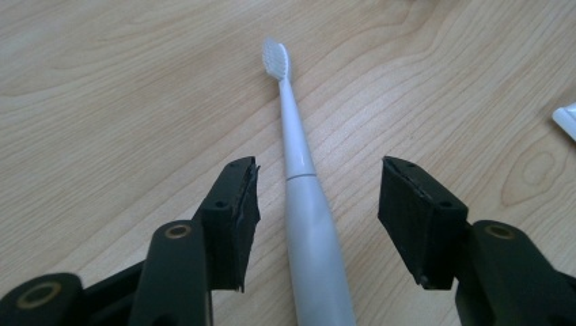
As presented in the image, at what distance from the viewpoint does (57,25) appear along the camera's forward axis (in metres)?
0.19

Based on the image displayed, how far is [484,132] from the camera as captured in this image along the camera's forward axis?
169mm

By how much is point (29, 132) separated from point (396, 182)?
196 millimetres

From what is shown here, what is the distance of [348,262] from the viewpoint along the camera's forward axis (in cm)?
14.7

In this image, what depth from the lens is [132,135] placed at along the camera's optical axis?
0.17m

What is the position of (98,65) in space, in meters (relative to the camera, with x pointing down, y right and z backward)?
(-0.059, -0.115, -0.179)

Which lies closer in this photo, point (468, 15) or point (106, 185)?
point (106, 185)

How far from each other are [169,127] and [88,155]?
0.05 metres

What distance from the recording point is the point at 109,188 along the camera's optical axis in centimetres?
15.6

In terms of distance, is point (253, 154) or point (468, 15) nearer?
point (253, 154)

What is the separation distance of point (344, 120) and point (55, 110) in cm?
16.8

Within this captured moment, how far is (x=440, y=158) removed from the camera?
16.4 cm

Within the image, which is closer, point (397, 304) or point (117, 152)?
point (397, 304)

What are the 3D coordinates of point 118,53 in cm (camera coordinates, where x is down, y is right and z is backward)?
(-6.8, -10.4, -18.1)

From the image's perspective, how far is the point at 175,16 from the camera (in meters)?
0.19

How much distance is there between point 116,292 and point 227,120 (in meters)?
0.12

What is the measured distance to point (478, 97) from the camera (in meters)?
0.18

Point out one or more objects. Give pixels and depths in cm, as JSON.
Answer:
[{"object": "toothbrush", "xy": [303, 197], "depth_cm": 14.2}]
